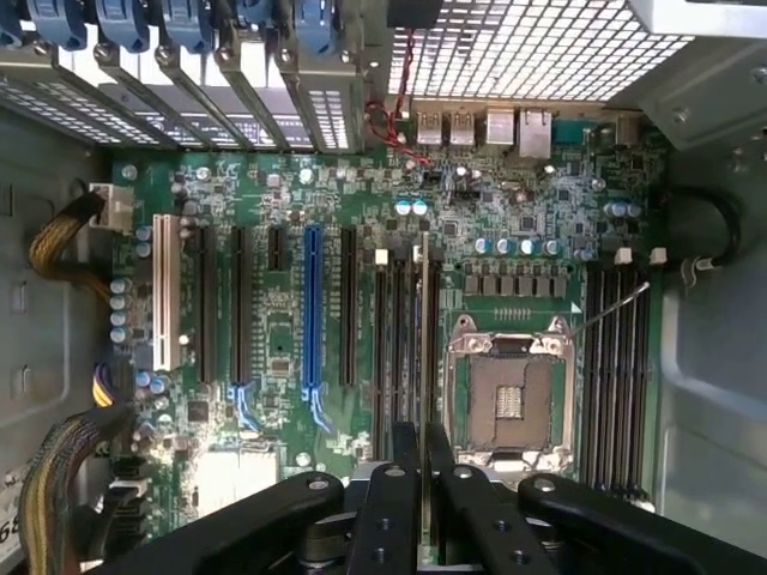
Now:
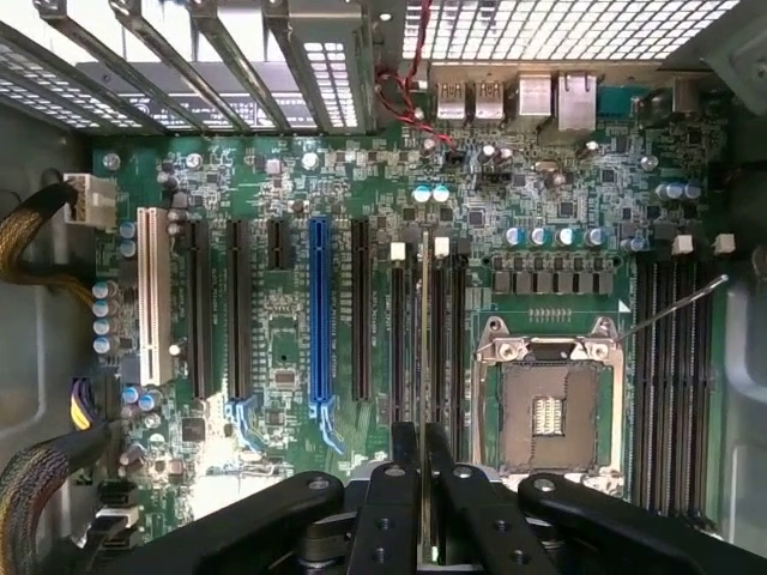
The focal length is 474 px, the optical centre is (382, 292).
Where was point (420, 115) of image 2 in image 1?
[402, 140]
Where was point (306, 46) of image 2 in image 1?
[310, 92]
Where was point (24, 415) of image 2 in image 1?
[52, 394]
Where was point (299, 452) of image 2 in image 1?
[291, 431]
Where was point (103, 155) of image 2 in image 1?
[122, 166]
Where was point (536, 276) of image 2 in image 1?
[500, 280]
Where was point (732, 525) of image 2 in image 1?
[663, 496]
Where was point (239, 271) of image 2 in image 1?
[242, 271]
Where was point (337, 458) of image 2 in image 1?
[325, 436]
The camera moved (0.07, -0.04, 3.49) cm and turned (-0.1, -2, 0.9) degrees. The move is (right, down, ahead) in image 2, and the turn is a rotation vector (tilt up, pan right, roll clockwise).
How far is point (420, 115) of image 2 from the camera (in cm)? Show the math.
Same point in image 1: (402, 140)
Lens distortion: small
With the camera's turn undone = (402, 140) rotated by (0.1, 2, -0.9) degrees = (416, 138)
Disparity in y = 138 − 115 = 23 px
Pixels from centre = 138 − 292 = -154 px
Depth = (focal length × move down − pixels from centre × move ahead) ÷ disparity = (474 × (-0.04) − (-154) × 3.49) ÷ 23 = (-18.96 − (-537.46)) ÷ 23 = 518.5 ÷ 23 = 22.5 cm
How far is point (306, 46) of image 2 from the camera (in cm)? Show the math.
Same point in image 1: (310, 92)
Lens distortion: small
With the camera's turn undone = (310, 92) rotated by (0.1, 2, -0.9) degrees = (324, 93)
Disparity in y = 93 − 46 = 47 px
Pixels from centre = 93 − 292 = -199 px
Depth = (focal length × move down − pixels from centre × move ahead) ÷ disparity = (474 × (-0.04) − (-199) × 3.49) ÷ 47 = (-18.96 − (-694.51)) ÷ 47 = 675.55 ÷ 47 = 14.4 cm
